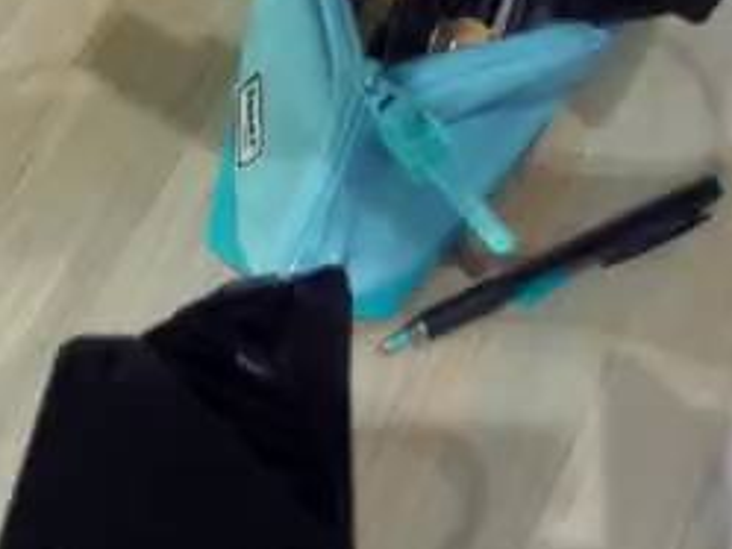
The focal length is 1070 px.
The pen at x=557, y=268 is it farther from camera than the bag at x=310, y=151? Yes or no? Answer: yes
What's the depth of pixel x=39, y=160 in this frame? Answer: around 41.5 cm
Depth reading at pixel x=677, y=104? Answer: around 42.8 cm
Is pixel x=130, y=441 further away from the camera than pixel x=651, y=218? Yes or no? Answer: no
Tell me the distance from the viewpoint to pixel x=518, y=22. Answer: around 41.0 cm
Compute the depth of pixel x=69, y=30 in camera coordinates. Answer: around 42.8 cm
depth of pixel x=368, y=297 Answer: around 37.7 cm
